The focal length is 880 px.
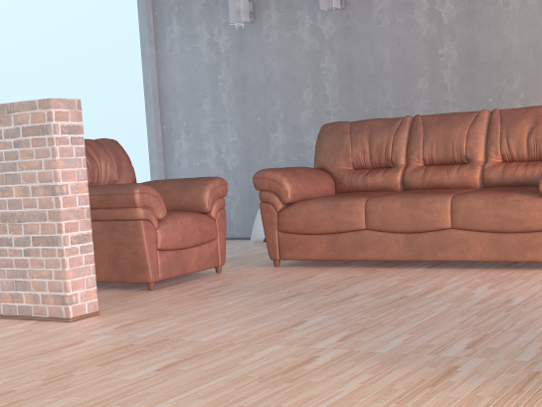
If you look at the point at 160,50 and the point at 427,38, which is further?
the point at 160,50

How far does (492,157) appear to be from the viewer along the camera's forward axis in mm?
5735

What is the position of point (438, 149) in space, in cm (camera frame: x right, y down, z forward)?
(113, -36, 594)

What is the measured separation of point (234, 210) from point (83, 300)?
385 cm

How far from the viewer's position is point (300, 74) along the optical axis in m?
7.62

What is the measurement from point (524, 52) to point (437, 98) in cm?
76

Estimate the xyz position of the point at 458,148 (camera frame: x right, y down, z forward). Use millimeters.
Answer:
(1251, -363, 5857)

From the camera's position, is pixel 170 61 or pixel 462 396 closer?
pixel 462 396

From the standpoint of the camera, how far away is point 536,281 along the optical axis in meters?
4.58

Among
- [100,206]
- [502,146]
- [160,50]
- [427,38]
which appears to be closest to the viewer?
[100,206]

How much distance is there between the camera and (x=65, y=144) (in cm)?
424

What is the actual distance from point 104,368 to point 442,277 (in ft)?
7.72

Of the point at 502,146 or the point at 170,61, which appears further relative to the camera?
the point at 170,61

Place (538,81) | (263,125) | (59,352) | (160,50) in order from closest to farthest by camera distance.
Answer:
(59,352), (538,81), (263,125), (160,50)

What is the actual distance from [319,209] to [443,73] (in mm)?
2003

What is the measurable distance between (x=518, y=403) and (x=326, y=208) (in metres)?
3.25

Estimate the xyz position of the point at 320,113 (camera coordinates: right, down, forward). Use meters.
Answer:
(0.43, -0.76, 7.55)

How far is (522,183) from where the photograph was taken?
5544 millimetres

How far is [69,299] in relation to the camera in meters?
4.22

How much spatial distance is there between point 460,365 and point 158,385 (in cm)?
100

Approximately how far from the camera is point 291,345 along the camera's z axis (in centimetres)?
337

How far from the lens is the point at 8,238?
439 centimetres

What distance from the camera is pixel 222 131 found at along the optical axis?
26.5 feet
